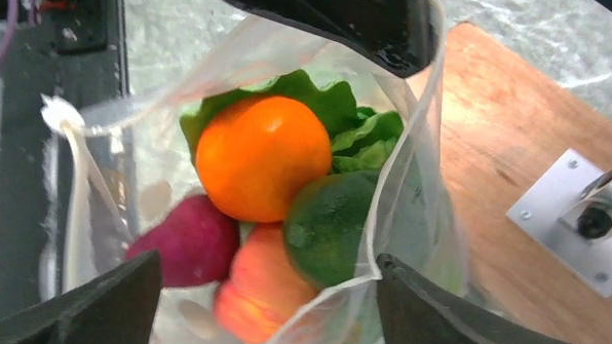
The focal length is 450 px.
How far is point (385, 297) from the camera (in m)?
0.133
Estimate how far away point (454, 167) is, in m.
0.403
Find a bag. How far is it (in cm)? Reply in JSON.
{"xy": [137, 177], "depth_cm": 41.5}
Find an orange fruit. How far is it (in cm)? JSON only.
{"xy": [263, 153], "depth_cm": 22.8}
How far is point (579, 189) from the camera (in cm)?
38.9
